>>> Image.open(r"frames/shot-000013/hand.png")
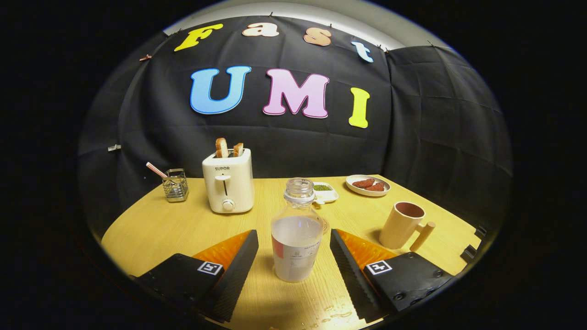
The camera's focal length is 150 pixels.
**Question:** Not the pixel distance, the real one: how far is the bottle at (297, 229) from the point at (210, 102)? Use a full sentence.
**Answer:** Taking depth into account, the bottle at (297, 229) and the point at (210, 102) are 73.1 cm apart.

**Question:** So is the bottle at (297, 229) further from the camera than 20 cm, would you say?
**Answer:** No.

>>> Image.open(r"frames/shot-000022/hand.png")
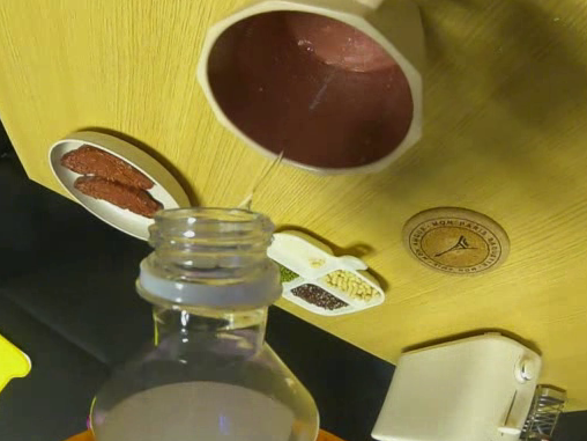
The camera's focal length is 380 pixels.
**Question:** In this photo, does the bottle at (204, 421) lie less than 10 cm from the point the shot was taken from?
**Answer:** Yes.

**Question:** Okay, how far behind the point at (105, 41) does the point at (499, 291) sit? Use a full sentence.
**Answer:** The camera's distance to the point at (499, 291) is greater than its distance to the point at (105, 41) by 10.1 cm.

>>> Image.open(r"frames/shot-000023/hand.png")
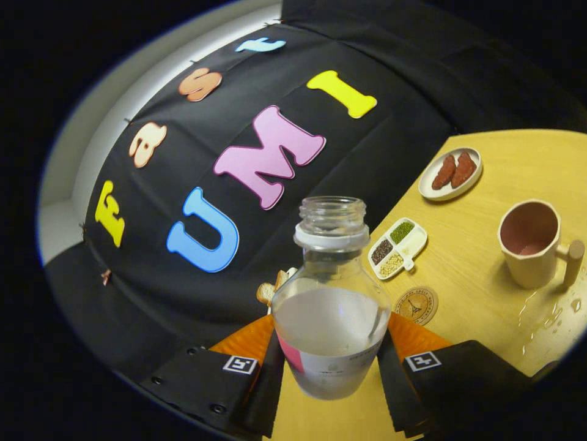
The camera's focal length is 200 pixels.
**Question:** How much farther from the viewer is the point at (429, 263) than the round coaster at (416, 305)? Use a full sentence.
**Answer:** How much farther the point at (429, 263) is than the round coaster at (416, 305) from the camera: 5.6 cm.

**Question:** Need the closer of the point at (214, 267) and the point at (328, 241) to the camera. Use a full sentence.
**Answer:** Comparing how far the point at (214, 267) and the point at (328, 241) are from the camera, the nearer is the point at (328, 241).

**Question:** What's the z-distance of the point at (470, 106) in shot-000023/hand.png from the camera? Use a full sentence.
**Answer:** In camera coordinates, the point at (470, 106) in shot-000023/hand.png has a depth of 47.9 cm.

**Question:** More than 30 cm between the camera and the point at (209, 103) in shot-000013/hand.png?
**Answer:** Yes.

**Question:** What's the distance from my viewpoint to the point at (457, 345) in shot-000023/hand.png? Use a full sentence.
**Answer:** The range from the camera to the point at (457, 345) in shot-000023/hand.png is 5.1 cm.

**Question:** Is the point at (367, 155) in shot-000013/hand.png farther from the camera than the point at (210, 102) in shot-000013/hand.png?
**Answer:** Yes.

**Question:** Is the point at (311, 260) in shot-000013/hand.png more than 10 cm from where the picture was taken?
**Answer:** Yes.

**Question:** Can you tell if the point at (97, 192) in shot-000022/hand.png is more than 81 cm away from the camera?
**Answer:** No.

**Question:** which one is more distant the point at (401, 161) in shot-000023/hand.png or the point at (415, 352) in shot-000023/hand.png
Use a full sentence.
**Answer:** Between the point at (415, 352) in shot-000023/hand.png and the point at (401, 161) in shot-000023/hand.png, the one that lies farther from the camera is the point at (401, 161) in shot-000023/hand.png.

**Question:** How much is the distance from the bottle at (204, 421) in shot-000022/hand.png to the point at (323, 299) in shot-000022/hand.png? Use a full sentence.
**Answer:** Going straight from the bottle at (204, 421) in shot-000022/hand.png to the point at (323, 299) in shot-000022/hand.png covers 43.6 cm.

